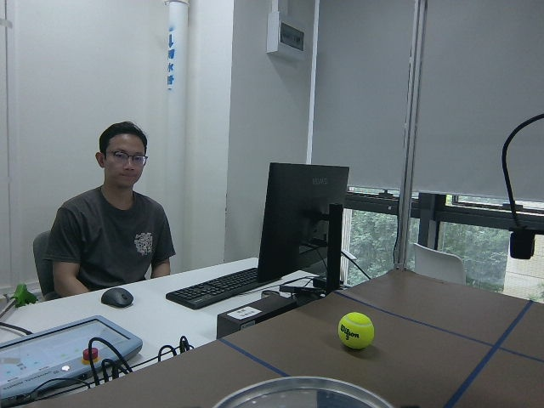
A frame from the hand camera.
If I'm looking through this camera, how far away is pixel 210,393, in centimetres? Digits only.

59.0

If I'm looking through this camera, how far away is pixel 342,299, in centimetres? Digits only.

102.3

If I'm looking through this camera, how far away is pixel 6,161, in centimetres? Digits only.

208.0

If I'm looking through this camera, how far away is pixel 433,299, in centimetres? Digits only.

106.0

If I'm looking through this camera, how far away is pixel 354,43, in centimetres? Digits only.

273.6

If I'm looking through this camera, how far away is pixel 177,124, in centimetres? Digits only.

246.5

